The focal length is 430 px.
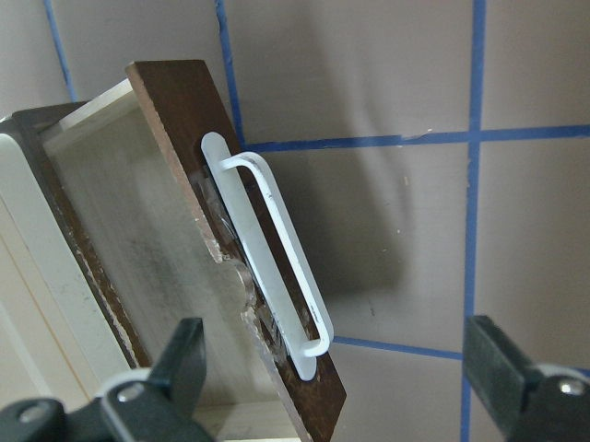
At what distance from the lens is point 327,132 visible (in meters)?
0.432

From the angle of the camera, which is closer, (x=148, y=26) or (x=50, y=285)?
(x=50, y=285)

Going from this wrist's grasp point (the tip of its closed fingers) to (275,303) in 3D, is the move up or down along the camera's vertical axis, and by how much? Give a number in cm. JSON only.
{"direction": "down", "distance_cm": 2.4}

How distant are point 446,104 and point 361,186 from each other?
4.41 inches

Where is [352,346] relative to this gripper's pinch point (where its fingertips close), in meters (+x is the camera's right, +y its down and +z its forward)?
(0.048, 0.114, 0.356)

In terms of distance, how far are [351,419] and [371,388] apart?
65 mm

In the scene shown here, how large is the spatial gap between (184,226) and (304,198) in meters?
0.140

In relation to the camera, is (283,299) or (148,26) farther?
(148,26)

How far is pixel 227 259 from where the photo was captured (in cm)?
29.9

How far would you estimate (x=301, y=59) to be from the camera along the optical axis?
416 millimetres

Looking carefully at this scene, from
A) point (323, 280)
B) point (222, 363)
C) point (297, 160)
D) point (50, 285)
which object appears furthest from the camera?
point (323, 280)

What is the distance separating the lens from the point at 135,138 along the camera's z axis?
36.8 cm

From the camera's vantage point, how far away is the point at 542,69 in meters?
0.342

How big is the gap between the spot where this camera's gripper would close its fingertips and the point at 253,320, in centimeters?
15.8

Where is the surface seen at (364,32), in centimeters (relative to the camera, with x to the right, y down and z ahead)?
(5.5, -16.6, 38.5)

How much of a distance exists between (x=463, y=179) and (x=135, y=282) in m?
0.332

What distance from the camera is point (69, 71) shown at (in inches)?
20.96

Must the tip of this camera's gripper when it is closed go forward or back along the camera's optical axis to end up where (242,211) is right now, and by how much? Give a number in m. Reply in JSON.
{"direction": "forward", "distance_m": 0.156}

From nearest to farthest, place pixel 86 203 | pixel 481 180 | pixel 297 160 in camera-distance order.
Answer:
pixel 86 203, pixel 481 180, pixel 297 160

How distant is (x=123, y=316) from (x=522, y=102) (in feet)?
1.207

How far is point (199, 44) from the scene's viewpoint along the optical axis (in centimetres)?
45.2

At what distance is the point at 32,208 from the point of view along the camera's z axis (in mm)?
309

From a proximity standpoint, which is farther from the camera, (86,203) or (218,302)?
(218,302)

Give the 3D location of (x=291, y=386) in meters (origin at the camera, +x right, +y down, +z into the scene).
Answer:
(-0.008, 0.126, 0.324)

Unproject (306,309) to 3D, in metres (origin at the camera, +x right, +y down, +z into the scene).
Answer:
(0.003, 0.075, 0.356)

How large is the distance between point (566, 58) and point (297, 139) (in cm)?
24.3

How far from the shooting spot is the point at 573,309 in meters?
0.400
